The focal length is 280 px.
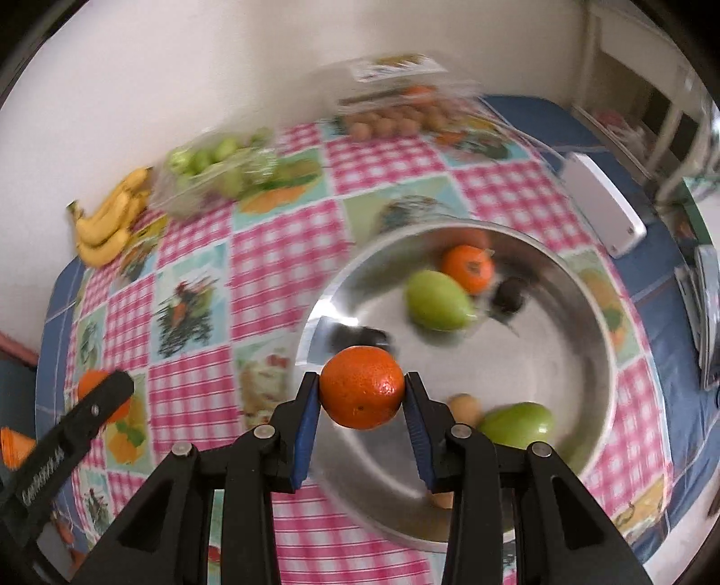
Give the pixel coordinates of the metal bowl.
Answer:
[598, 360]

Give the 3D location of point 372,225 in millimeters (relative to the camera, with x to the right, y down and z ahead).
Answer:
(13, -77, 247)

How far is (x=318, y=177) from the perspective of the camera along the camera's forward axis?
0.932ft

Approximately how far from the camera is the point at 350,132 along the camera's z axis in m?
0.30

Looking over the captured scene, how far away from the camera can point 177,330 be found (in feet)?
0.81

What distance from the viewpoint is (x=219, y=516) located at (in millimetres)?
166

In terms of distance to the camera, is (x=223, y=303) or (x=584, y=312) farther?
(x=223, y=303)

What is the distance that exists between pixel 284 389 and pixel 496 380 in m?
0.16

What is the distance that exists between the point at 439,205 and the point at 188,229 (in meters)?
0.30

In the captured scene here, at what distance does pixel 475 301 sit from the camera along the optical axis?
204mm

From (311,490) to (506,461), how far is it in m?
0.16

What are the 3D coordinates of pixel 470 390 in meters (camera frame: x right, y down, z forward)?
(0.080, 0.059, 0.181)

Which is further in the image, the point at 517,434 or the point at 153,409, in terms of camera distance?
the point at 153,409

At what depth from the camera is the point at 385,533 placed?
0.12 metres

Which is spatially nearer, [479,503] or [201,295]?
[479,503]

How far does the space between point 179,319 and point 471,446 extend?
29.0 cm

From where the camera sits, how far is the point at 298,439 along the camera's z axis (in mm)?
77

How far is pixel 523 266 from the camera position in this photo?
19.1 centimetres
